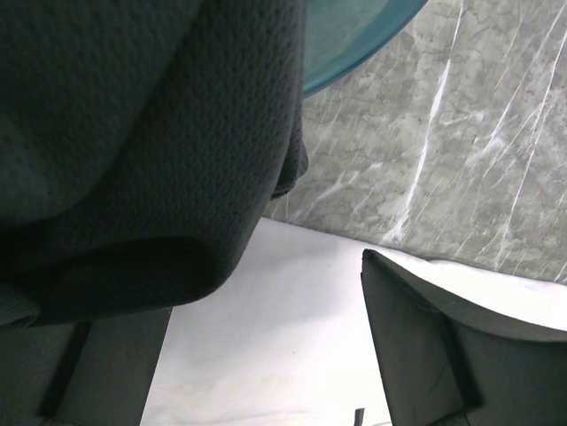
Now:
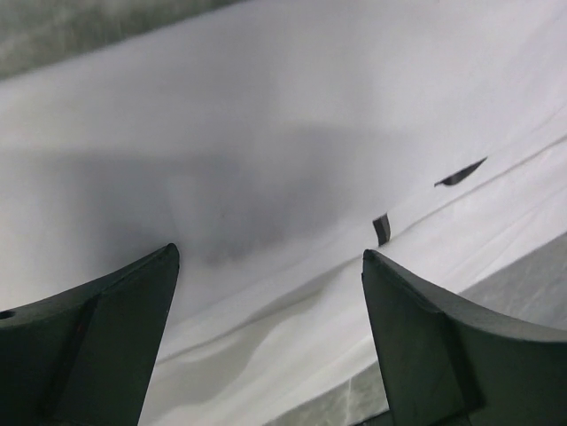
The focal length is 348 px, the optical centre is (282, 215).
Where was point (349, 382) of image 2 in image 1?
out of view
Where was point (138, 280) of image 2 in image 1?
on the gripper
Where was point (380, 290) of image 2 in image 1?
on the gripper
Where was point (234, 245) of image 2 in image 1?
out of view
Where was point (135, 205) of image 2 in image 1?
out of view
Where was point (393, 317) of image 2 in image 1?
on the gripper
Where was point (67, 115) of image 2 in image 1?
out of view
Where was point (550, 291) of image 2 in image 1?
out of view
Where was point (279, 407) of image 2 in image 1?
out of view
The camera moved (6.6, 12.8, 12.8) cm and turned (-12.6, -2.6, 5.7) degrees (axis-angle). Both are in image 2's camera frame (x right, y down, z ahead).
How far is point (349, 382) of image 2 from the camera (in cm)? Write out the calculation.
Match in image 1: out of view, so can't triangulate
Depth by eye ≈ 28.9 cm
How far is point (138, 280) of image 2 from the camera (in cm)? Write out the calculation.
Match in image 1: it moves with the camera, so can't triangulate
Depth by eye ≈ 11.0 cm
